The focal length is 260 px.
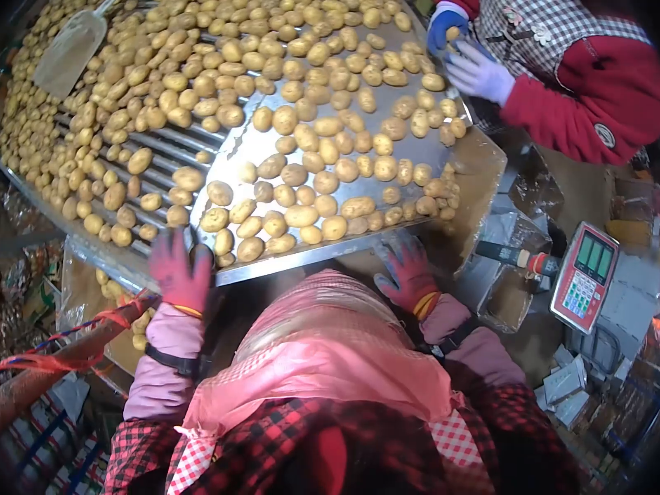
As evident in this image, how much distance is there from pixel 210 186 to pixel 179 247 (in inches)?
4.69

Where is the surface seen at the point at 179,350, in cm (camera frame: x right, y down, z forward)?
(-22.3, 15.4, 30.8)

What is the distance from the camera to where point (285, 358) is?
8.14 inches

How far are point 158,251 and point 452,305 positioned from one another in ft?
1.688

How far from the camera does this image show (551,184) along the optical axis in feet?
3.638

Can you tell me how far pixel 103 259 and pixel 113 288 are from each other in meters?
0.278

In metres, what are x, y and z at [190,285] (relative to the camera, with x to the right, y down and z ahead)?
(-0.221, 0.061, 0.358)

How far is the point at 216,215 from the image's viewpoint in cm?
41.1

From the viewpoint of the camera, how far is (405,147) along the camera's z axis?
1.678 feet

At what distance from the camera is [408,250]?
0.448 metres

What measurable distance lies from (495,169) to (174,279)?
2.739 ft

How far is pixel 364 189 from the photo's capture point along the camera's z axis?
49.4cm

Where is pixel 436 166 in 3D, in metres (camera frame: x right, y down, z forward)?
(0.249, -0.189, 0.534)

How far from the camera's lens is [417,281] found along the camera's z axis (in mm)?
450

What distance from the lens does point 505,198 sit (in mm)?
1030

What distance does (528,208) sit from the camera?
1.151 meters
